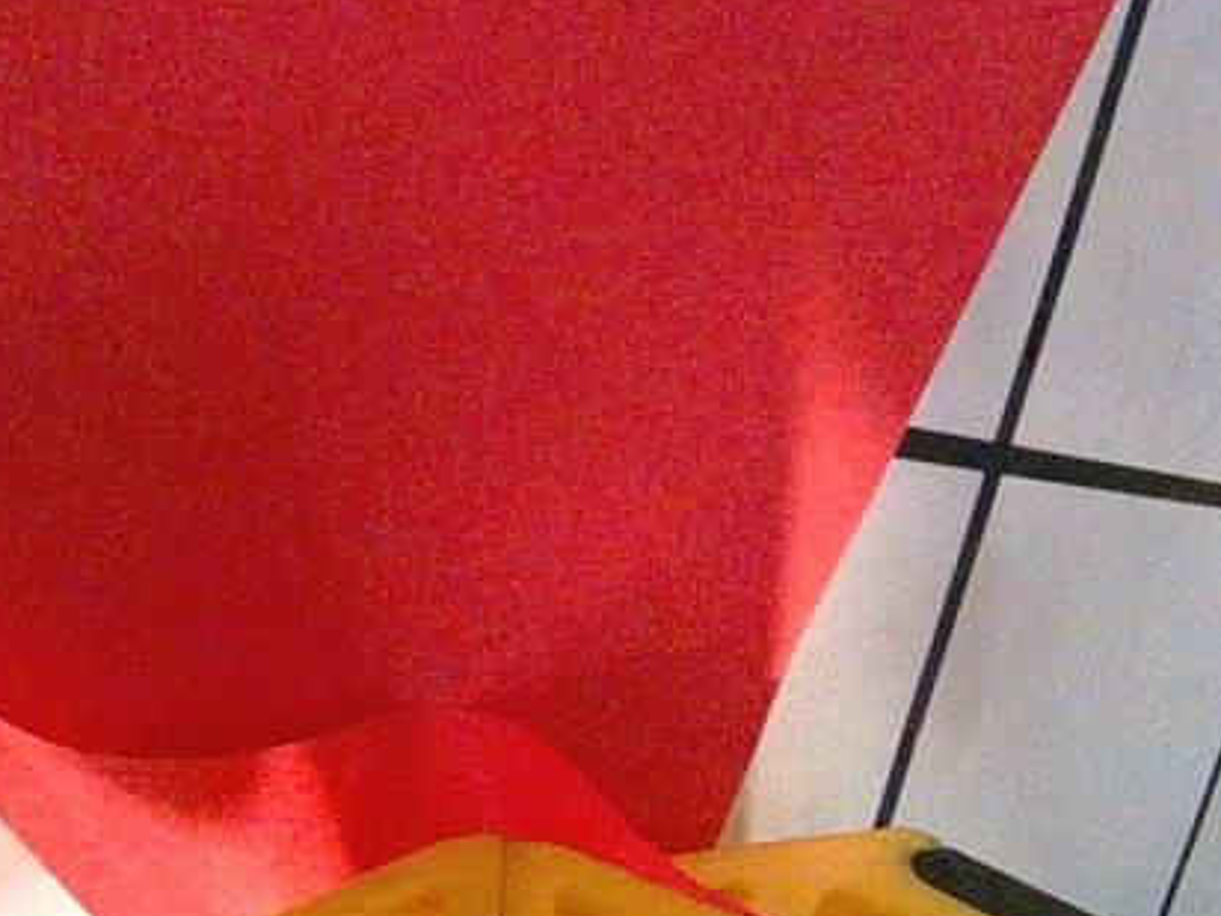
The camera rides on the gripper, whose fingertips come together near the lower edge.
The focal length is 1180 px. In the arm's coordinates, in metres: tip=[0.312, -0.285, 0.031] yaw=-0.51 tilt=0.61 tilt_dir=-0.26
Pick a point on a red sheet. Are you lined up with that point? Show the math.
Red sheet: at (466, 173)
Going straight down, the gripper lands at: (410, 816)
Offset right in the image ≈ 0.010 m
Offset up in the image ≈ 0.055 m
Image right, in the arm's axes = (cos(yaw), sin(yaw)) = (cos(-0.51), sin(-0.51)) = (0.873, -0.488)
Image up, in the arm's axes = (-sin(yaw), cos(yaw)) = (0.488, 0.873)
Move = offset right · image right + offset up · image up = 0.010 · (0.873, -0.488) + 0.055 · (0.488, 0.873) = (0.036, 0.043) m
New position = tip + move = (0.312, -0.285) + (0.036, 0.043) = (0.348, -0.242) m
Distance to move = √(0.036² + 0.043²) = 0.056 m
Lined up (within 0.02 m)? 0.056 ≥ 0.02, so no
